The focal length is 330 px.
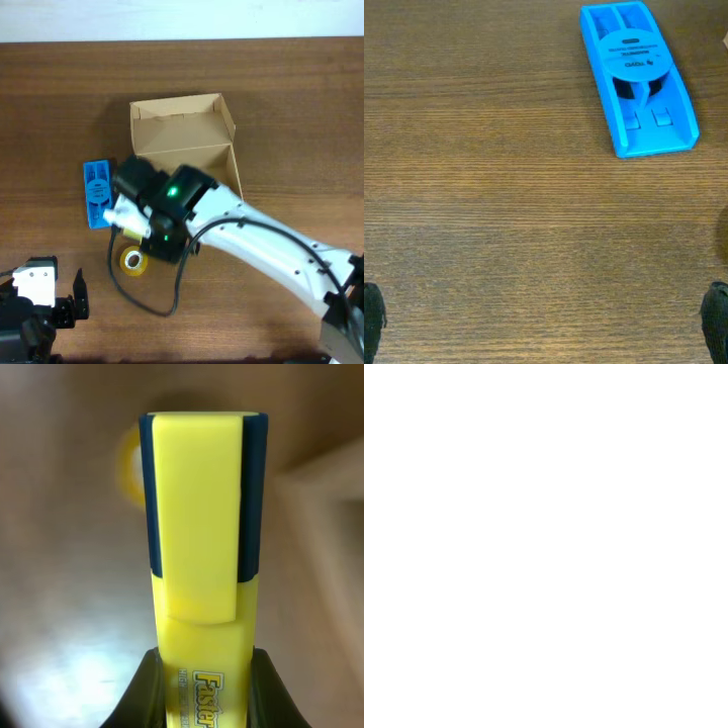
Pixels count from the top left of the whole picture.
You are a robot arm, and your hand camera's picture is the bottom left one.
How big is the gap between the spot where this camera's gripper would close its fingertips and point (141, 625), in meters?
0.14

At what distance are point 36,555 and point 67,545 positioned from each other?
22mm

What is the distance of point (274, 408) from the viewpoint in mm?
179

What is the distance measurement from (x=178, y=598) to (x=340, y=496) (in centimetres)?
15.6

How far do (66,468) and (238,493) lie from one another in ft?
0.55

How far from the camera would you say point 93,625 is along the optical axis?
0.23 meters

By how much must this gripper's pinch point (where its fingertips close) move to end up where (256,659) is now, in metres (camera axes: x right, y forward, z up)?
(0.011, -0.013, 0.006)

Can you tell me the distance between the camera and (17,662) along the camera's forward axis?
247 millimetres

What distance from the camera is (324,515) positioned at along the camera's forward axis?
0.628ft

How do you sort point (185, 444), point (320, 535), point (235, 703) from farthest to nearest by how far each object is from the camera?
point (320, 535)
point (235, 703)
point (185, 444)

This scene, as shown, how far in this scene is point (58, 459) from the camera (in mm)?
203

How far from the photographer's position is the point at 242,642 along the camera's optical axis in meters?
0.07

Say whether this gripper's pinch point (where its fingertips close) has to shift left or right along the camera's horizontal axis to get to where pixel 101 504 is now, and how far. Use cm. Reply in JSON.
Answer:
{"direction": "left", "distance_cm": 5.7}

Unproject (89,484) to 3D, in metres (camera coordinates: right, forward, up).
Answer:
(-0.056, 0.205, 0.037)

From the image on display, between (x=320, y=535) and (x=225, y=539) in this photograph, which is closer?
(x=225, y=539)

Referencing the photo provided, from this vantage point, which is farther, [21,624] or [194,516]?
[21,624]

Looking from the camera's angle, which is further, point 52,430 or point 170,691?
point 52,430

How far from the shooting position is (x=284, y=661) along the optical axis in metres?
0.22

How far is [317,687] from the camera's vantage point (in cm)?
22.3

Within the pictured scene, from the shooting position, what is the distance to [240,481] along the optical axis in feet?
0.19

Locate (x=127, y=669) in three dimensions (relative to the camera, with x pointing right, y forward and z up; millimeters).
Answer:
(-39, 237, -88)

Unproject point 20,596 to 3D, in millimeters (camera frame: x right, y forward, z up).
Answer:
(-109, 231, -34)

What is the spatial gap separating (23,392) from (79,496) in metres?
0.07

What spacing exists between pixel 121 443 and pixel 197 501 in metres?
0.15

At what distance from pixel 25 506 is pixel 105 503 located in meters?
0.05

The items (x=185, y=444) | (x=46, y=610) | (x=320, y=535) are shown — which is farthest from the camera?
(x=46, y=610)

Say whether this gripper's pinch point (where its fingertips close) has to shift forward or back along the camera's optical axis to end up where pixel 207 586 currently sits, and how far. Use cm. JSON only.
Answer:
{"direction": "back", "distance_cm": 2.7}
